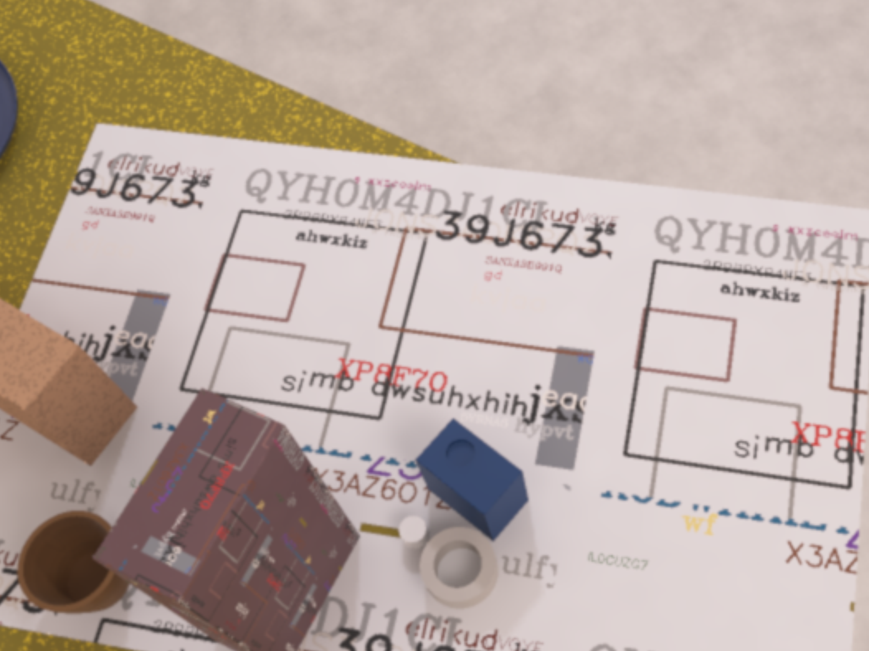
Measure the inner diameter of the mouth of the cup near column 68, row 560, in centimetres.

5.9

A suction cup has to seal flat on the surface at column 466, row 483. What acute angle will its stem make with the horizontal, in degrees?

90

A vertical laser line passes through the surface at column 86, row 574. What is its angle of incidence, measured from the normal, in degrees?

0

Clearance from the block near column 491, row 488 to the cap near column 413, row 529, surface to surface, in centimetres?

2.1

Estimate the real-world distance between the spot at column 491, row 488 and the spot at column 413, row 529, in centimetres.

7.2

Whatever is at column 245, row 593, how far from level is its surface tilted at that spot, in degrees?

90

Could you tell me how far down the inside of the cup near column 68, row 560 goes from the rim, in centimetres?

4.5

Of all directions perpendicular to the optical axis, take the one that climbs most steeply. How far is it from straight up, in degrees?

61

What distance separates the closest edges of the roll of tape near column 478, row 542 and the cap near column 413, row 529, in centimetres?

0.6

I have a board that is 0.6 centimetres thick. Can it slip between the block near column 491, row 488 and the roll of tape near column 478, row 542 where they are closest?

no

